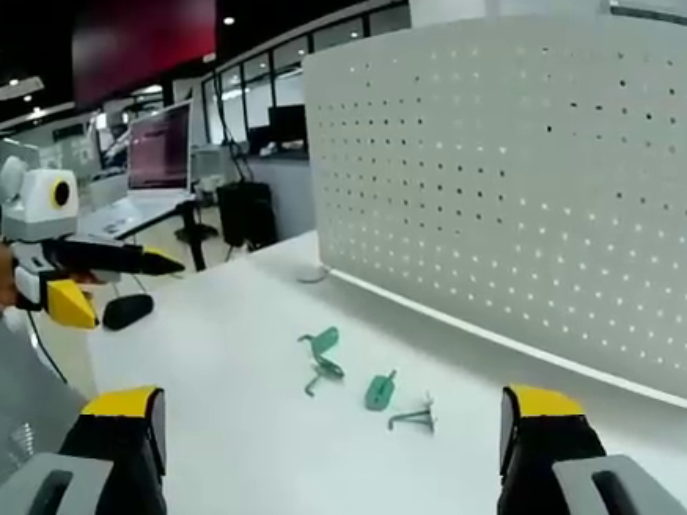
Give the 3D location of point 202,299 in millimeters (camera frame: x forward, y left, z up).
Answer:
(524, 238, -73)

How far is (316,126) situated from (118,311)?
0.437 m

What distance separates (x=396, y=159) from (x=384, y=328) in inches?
8.67

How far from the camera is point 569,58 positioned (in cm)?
20.9

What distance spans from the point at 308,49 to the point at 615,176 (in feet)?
15.818

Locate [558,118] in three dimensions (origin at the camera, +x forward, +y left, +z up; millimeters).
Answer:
(243, -203, 126)

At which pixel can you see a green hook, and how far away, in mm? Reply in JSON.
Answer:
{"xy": [381, 391], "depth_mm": 316}

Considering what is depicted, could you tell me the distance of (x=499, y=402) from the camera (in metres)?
0.289

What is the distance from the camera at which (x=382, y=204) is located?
447 mm

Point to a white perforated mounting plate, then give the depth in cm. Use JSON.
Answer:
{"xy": [563, 181], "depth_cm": 26.2}

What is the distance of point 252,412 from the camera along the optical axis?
30.6 cm

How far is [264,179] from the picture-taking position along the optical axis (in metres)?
2.624

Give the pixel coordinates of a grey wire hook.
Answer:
(415, 416)

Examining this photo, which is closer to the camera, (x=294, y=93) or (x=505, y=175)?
(x=505, y=175)

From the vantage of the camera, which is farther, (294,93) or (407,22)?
(294,93)

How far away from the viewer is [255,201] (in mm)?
2582

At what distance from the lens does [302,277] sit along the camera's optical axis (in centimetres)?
58.3

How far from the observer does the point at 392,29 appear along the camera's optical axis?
3.172m

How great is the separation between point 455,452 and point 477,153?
29.7cm

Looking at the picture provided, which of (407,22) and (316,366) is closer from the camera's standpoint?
(316,366)
